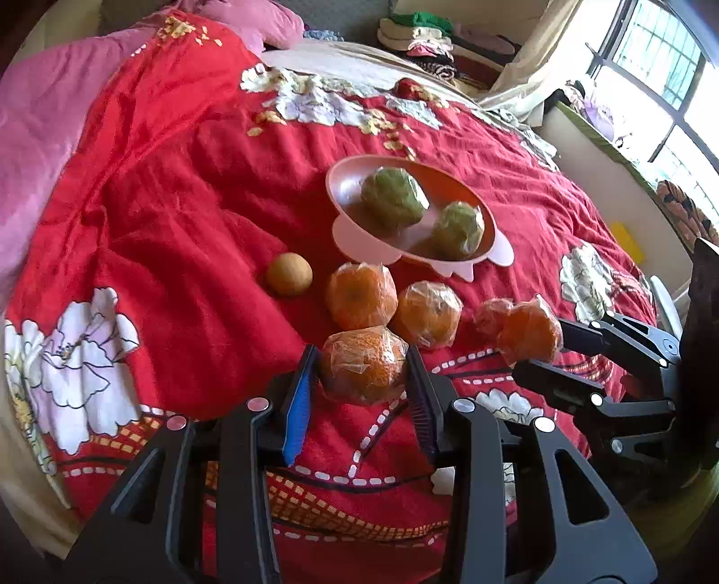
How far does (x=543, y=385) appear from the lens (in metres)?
0.110

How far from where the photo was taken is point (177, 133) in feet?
0.749

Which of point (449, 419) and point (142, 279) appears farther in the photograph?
point (142, 279)

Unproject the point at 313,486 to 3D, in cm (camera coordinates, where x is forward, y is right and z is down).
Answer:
(10.1, -2.1, 9.1)

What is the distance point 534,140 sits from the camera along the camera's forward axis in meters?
1.184

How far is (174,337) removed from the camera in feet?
0.396

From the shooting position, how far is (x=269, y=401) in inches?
3.15

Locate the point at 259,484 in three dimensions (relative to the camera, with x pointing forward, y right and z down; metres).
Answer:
(0.051, -0.024, 0.047)

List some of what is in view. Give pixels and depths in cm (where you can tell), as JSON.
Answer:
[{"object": "pink bowl", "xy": [346, 178], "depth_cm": 21.6}, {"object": "small brown fruit", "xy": [288, 274], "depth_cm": 15.3}, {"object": "flowered red bedspread", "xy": [157, 202], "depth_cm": 17.0}, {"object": "window", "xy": [664, 67]}]

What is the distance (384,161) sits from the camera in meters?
0.246

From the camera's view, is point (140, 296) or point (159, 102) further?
point (159, 102)

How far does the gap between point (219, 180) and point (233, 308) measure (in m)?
0.132

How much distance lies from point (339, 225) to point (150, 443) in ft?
0.512

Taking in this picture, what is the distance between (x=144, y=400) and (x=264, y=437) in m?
0.089

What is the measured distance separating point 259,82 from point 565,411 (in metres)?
0.566

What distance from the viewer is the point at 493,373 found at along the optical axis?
0.556ft

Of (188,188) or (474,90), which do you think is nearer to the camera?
(188,188)

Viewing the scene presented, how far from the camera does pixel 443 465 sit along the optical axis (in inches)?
2.57
